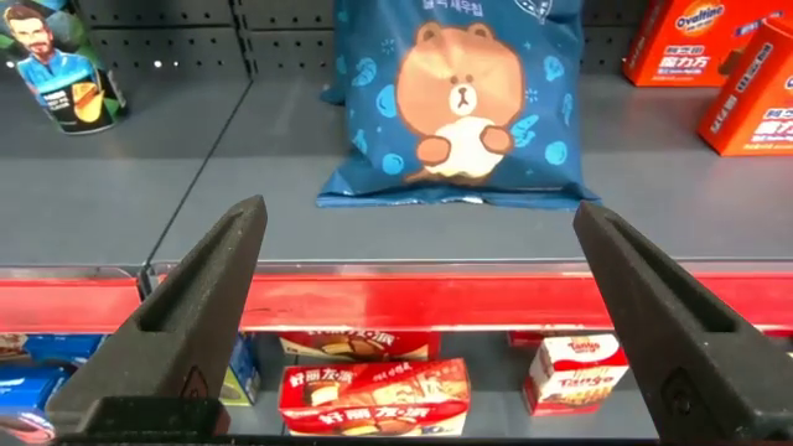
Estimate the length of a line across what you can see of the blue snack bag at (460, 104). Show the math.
Actual size ≈ 16.2 cm
Edges: (347, 104), (576, 104)
Apparent size = 576 - 347 = 229 px
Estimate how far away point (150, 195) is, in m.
0.324
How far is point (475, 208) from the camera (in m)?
0.308
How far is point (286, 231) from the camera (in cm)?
29.2
